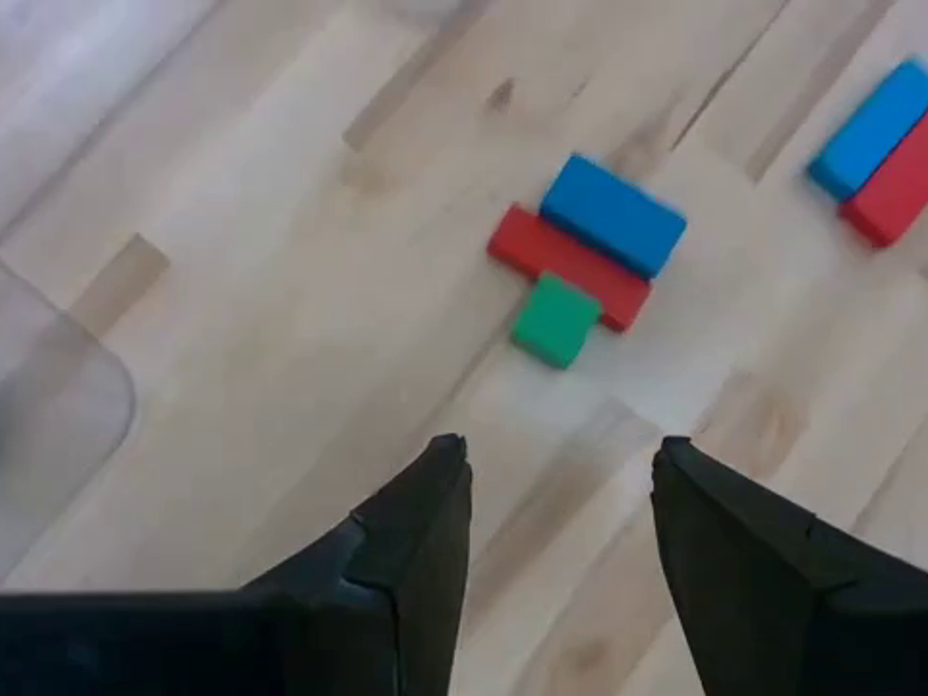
Find the true width of the green block @ (553, 318). Give it in cm. Tell me briefly.
Around 3.0 cm across.
